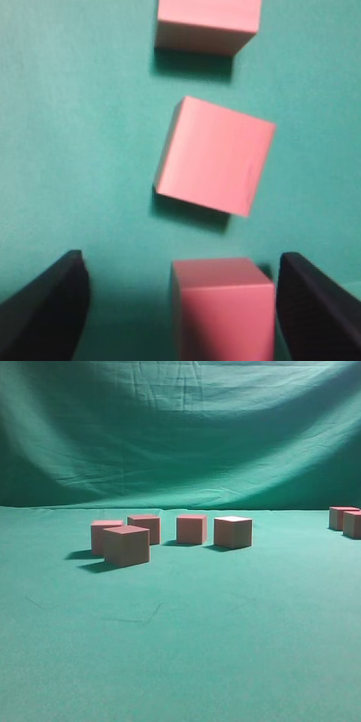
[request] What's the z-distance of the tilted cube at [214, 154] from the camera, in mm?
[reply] 115 mm
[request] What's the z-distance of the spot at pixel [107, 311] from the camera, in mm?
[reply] 143 mm
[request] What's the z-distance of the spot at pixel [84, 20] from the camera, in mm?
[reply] 132 mm
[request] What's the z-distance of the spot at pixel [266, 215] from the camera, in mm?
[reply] 147 mm
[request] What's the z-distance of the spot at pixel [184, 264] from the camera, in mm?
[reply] 140 mm
